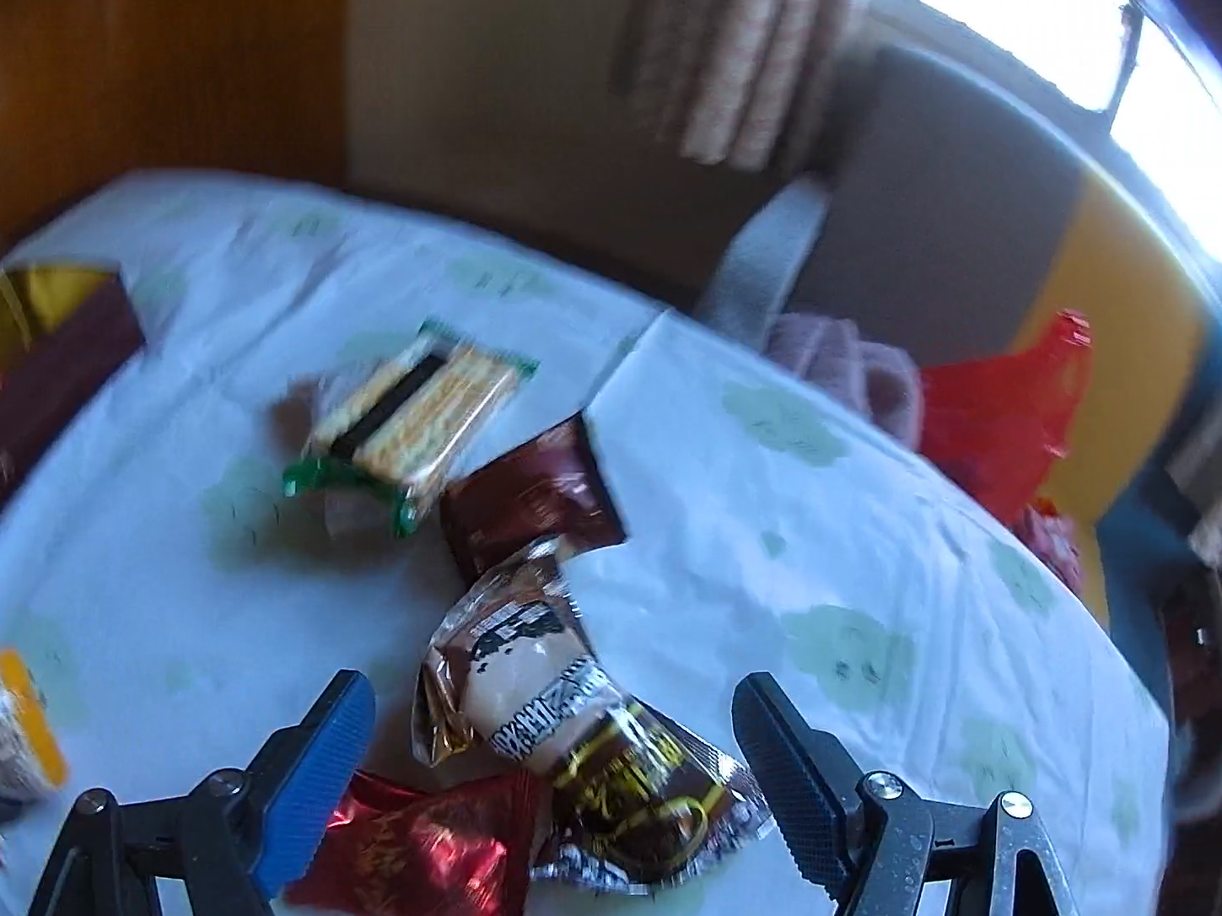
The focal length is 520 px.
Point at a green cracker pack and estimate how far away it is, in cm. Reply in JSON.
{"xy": [422, 416], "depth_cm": 18.3}
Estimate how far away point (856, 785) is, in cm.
6.8
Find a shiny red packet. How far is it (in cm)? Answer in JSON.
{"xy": [431, 854], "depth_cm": 11.2}
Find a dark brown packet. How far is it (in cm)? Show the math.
Position in the image: (531, 500)
Endpoints: (443, 534), (601, 477)
Span in pixels = sqrt((601 - 443)^2 + (534 - 477)^2) = 168 px
True span ≈ 5.7 cm
Distance = focal length * true span / span in pixels = 520 * 5.7 / 168 = 17.6 cm
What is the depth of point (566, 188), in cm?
111.3
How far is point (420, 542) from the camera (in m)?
0.185
